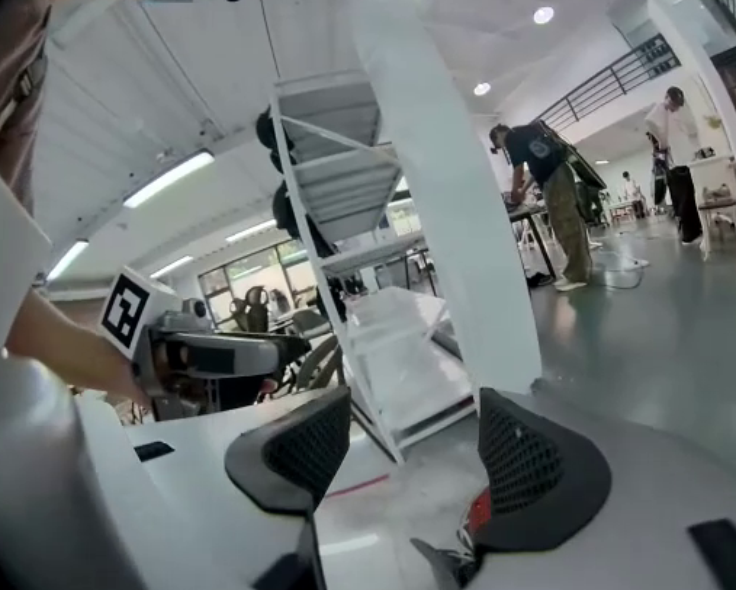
Between the surface at [211, 348] and the surface at [399, 455], the distance is 1.056 m.
From the camera's viewpoint, the farther of the surface at [264, 102] and the surface at [399, 455] is the surface at [264, 102].
The distance between the lens and the surface at [259, 157] is 2.529 m.
The surface at [211, 348] has a depth from the camera of 0.153 m.
Measured from the camera, the surface at [562, 198] is 1.141 m away.
Seen from the camera, the surface at [212, 186] lies at a depth of 2.722 m.
The Euclidean distance from the surface at [212, 186] to the surface at [259, 157] measures 0.861 m.
